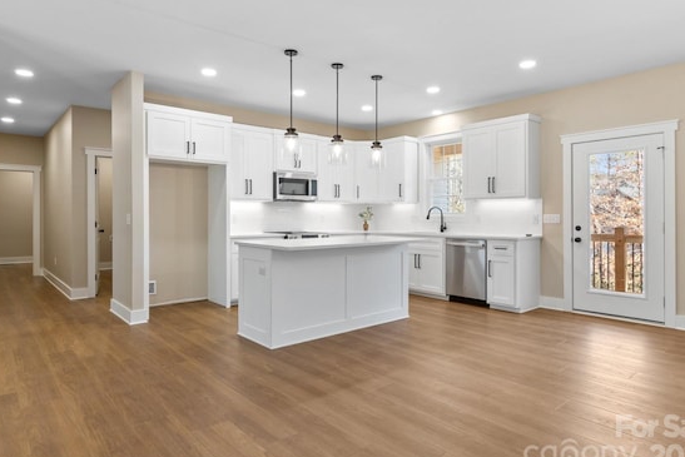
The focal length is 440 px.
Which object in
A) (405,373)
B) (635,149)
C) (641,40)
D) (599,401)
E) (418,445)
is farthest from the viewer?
(635,149)

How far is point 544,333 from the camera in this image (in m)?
4.40

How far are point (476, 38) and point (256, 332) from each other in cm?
331

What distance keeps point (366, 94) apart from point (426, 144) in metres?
1.81

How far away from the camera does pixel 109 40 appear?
393cm

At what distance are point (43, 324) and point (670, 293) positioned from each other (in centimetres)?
667

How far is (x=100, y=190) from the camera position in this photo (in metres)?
9.63

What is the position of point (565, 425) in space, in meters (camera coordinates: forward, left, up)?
(2.47, -1.24, -1.09)

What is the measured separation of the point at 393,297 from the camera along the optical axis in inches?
194

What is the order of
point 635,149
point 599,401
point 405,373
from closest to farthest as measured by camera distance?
point 599,401
point 405,373
point 635,149

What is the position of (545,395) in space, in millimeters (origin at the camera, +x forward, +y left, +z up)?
(2875, -1310, -1074)

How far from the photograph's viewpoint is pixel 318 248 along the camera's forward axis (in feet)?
12.7

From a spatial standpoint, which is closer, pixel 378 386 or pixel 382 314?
pixel 378 386

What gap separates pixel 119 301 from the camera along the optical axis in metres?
5.28

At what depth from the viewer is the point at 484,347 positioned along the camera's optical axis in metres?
3.95

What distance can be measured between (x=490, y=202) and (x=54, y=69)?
18.1ft

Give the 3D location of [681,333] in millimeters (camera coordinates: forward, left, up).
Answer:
(4363, -3339, -1033)

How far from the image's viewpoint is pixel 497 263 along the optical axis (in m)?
5.55

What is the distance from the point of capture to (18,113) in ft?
22.2

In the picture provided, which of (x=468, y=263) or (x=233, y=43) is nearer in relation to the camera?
(x=233, y=43)

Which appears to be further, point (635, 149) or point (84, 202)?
point (84, 202)

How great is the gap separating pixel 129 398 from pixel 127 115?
331 cm

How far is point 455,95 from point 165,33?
359 centimetres
